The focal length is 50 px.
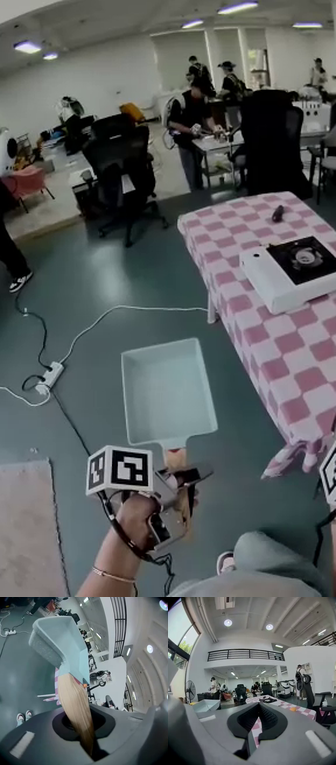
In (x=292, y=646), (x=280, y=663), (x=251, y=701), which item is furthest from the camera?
(x=292, y=646)

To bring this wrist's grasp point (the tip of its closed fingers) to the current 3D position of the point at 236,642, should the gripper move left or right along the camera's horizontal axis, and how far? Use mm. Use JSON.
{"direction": "left", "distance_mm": 1350}

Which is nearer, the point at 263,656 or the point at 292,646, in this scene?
the point at 263,656

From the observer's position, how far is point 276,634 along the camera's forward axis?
3795 mm

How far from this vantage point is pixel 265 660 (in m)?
3.314

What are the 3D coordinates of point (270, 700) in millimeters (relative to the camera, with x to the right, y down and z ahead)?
(279, 295, 686)

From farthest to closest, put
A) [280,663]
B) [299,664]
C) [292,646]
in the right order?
[292,646] → [280,663] → [299,664]

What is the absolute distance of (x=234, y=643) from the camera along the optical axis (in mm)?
3351

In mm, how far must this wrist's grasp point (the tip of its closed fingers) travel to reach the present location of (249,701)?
1009

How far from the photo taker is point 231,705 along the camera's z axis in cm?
310.0

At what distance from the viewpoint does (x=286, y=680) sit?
2569mm

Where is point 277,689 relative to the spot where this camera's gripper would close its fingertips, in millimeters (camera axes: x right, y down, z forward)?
(1491, 503, 2559)

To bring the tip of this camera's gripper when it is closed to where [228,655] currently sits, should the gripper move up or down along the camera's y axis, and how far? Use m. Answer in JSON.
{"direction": "up", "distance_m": 1.840}

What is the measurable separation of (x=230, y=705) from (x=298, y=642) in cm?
985.0

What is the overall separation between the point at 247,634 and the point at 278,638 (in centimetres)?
333.5

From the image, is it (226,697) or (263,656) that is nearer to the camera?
(263,656)

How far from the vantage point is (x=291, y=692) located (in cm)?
264.3

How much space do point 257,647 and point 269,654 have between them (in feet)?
3.603

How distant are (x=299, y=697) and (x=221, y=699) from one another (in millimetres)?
6456

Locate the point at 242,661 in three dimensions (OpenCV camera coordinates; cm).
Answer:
(-62.7, -127.7, 307.9)

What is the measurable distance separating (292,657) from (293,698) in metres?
2.984

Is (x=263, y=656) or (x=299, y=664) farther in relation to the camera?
(x=263, y=656)

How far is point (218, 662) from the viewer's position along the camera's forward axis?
286.9cm

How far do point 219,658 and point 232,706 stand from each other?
130.50 inches

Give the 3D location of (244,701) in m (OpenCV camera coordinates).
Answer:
(-0.387, 0.973, 2.319)

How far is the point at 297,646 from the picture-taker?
6.831 ft

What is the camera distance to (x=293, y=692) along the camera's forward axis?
250.6 centimetres
